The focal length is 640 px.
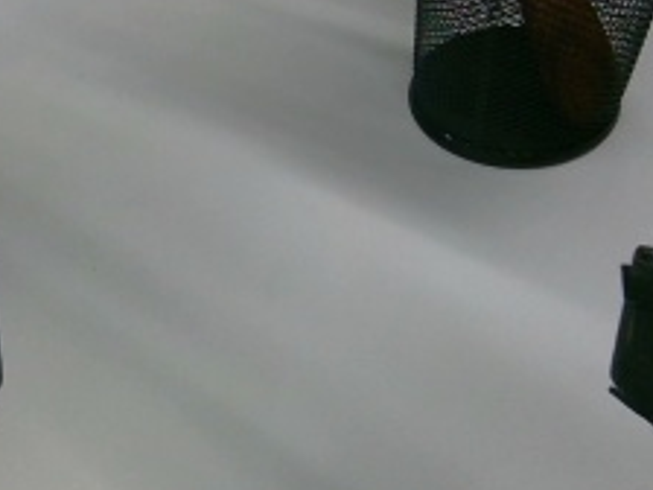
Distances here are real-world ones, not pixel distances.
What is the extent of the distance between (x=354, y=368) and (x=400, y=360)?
0.050ft

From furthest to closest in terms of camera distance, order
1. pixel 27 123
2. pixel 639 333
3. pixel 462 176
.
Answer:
1. pixel 27 123
2. pixel 462 176
3. pixel 639 333

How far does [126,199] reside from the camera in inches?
10.10

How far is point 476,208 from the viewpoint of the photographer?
9.59 inches

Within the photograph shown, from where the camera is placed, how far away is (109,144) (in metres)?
0.28

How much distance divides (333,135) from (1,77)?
7.22 inches

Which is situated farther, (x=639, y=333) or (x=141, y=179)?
(x=141, y=179)

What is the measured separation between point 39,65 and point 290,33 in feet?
0.44

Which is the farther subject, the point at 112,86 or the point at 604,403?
the point at 112,86

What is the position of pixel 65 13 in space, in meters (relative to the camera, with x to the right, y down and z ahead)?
(-0.149, -0.133, 0.343)

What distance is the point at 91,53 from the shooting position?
31.8 cm

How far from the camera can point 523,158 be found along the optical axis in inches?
9.88

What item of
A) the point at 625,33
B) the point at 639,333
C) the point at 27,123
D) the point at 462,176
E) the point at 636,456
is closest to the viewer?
the point at 639,333

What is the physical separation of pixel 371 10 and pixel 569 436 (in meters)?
0.22

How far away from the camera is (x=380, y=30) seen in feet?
1.02

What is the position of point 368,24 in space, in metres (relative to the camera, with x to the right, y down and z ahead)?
(0.020, -0.109, 0.314)

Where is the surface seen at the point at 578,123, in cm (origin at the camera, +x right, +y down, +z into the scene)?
(9.2, -4.5, 24.4)

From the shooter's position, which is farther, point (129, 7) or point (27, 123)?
point (129, 7)

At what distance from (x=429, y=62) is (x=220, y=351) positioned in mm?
133

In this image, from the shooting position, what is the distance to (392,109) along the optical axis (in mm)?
278

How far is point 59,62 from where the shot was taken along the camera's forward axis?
0.32 meters

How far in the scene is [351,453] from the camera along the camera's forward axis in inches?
7.60

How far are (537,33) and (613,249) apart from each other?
7.8 centimetres
